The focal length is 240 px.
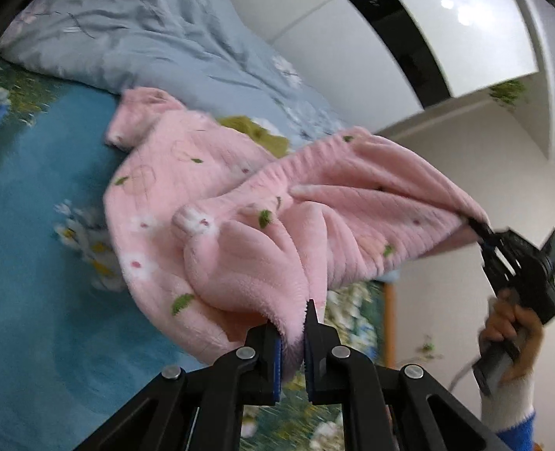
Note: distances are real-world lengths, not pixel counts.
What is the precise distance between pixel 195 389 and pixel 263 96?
0.813 meters

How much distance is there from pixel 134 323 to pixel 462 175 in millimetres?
2735

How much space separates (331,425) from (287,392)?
0.257 m

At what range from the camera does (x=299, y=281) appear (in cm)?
11.4

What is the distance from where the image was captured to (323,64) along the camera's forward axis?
1.272 m

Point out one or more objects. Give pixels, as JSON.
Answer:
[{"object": "fluffy pink garment", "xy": [227, 219]}]

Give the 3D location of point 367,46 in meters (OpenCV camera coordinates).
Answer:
(0.533, -1.130, 1.095)

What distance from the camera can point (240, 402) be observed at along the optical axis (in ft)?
0.193

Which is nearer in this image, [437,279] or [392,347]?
[392,347]

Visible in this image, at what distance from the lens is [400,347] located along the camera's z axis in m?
1.781

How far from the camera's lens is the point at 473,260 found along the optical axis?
1.591 meters

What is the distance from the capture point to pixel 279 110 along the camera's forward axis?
0.769 metres

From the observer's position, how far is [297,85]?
1058 millimetres

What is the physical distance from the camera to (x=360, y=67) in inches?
48.54

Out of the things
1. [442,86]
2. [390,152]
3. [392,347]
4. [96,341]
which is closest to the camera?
[390,152]

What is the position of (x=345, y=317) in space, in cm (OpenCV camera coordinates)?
(25.2, 33.6, 80.8)

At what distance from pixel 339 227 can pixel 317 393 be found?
143 mm
